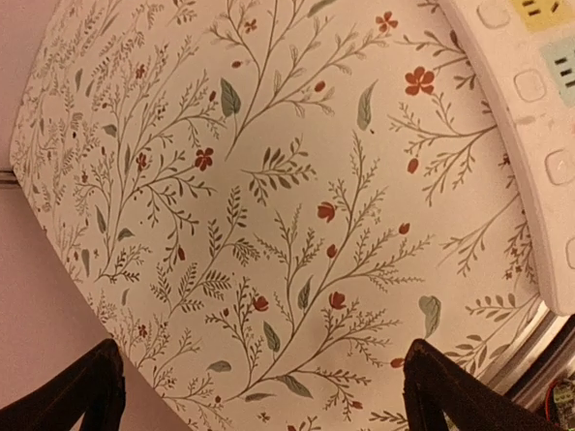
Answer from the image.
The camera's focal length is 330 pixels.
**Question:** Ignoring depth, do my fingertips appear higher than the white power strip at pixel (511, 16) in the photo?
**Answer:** No.

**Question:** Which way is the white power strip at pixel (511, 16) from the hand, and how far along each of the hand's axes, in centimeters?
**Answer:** Right 12.7 centimeters; up 11.9 centimeters; forward 8.5 centimeters.

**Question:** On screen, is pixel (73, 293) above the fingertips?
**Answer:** Yes.

